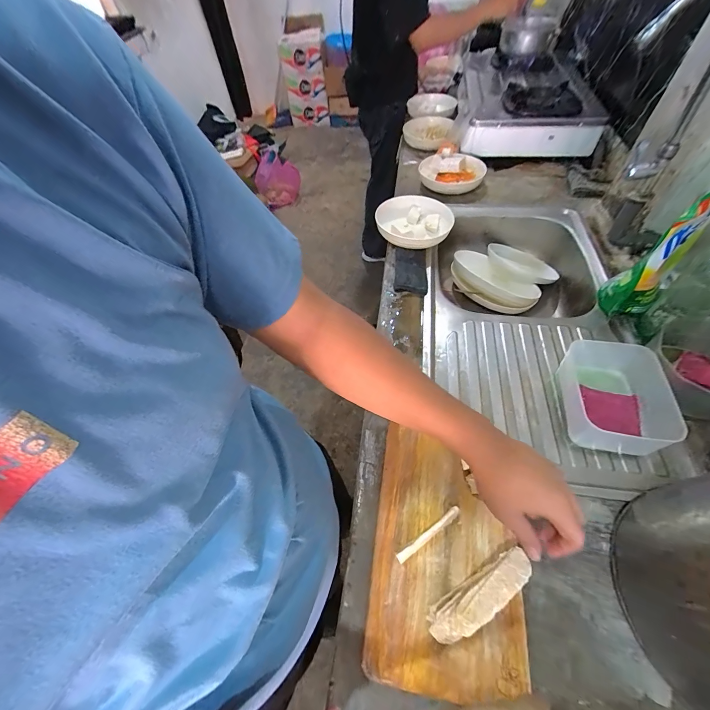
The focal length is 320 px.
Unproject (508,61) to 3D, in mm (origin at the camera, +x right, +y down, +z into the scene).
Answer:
(581, -1109, 1212)

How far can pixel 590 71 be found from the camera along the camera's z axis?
40.38 inches

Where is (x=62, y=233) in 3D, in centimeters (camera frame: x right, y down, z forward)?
(-12.3, -5.1, 13.5)

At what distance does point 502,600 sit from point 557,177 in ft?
3.56

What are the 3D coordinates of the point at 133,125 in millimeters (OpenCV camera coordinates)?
(-111, -116, 162)

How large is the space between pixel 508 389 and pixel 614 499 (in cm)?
21.1

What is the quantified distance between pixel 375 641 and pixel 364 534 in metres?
0.11

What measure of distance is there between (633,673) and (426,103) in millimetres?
1686

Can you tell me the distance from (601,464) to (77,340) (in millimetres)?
635

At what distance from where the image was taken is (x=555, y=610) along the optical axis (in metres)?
0.39

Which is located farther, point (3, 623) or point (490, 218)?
point (490, 218)

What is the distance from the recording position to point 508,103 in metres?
0.96

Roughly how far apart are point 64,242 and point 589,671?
591mm

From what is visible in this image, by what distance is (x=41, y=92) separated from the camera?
0.13 m

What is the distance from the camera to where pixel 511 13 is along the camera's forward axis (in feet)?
3.59

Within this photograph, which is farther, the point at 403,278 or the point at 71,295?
the point at 403,278

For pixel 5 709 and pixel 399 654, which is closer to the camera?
pixel 5 709

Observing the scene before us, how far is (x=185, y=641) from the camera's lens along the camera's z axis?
8.12 inches

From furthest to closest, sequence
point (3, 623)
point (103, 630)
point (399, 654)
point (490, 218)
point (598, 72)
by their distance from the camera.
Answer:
point (598, 72)
point (490, 218)
point (399, 654)
point (103, 630)
point (3, 623)

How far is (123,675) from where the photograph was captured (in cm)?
18.8

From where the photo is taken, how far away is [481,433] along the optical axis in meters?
0.31

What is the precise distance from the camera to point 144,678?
0.19 metres

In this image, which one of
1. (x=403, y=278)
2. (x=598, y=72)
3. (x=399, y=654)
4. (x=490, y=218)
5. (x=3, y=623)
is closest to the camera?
(x=3, y=623)
